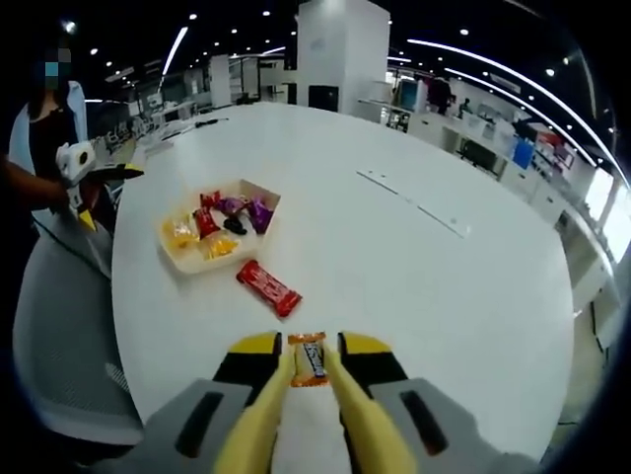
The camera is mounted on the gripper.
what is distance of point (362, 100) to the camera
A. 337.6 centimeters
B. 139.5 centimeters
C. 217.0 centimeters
C. 217.0 centimeters
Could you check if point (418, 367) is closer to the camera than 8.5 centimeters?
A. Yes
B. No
B. No
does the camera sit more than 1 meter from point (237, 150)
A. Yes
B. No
B. No
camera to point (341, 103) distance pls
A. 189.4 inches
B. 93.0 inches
B. 93.0 inches
